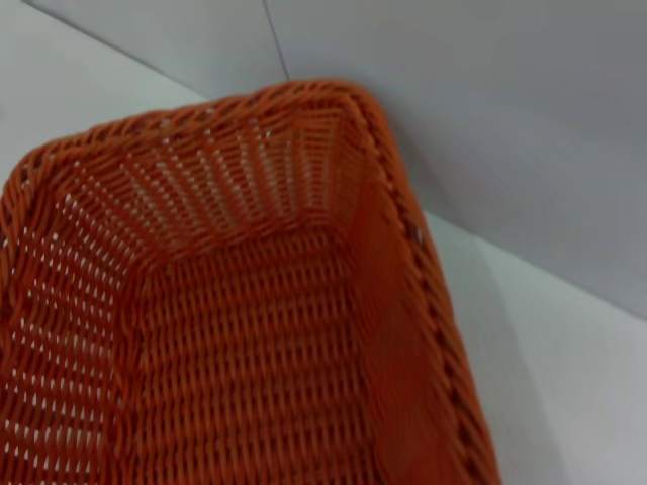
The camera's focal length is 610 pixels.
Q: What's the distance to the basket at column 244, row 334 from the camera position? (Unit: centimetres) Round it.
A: Around 42 centimetres.
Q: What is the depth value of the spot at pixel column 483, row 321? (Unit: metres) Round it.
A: Roughly 0.40 metres from the viewpoint.
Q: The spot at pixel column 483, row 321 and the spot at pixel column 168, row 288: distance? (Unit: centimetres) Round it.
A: My estimate is 23 centimetres.
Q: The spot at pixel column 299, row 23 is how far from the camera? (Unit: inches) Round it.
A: The spot at pixel column 299, row 23 sits about 14 inches away.
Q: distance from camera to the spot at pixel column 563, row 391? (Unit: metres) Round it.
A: Depth: 0.37 metres.
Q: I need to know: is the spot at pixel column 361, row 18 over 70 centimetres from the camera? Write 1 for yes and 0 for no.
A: 0
